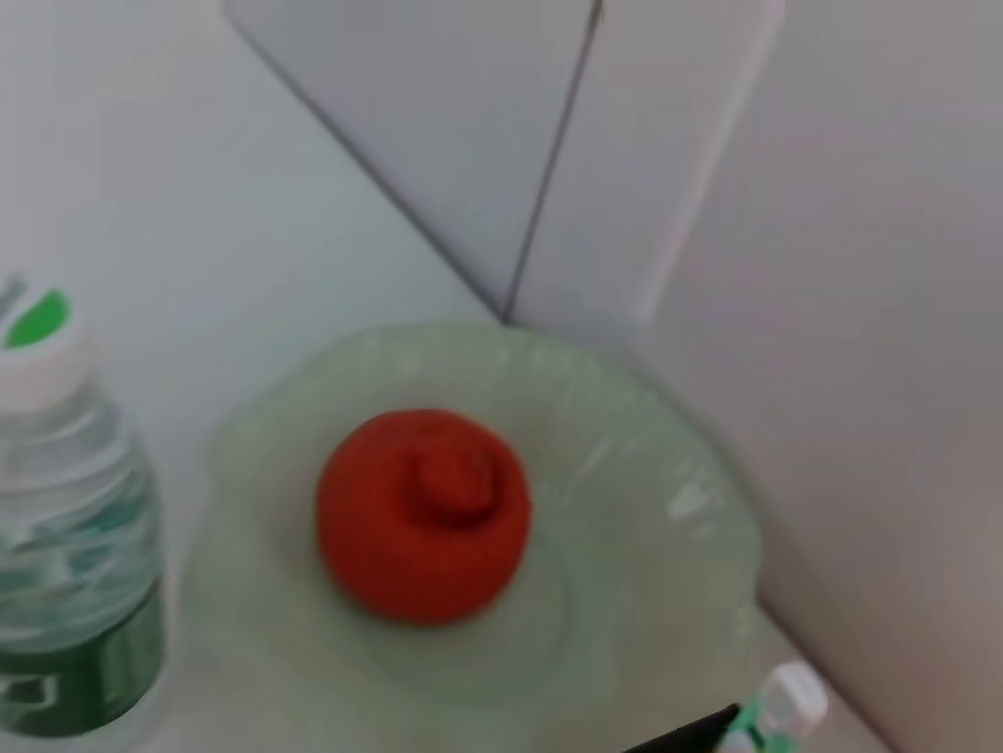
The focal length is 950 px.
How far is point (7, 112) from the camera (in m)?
0.552
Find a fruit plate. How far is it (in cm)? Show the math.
Position in the image: (659, 629)
Endpoints: (204, 538), (757, 538)
Size in pixels = 757 - 204 = 553 px
Physical size ≈ 21.8 cm
Distance from the camera = focal length * physical size / size in pixels = 950 * 21.8 / 553 = 37.5 cm
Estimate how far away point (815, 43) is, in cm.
33.7
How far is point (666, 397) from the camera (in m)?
0.446
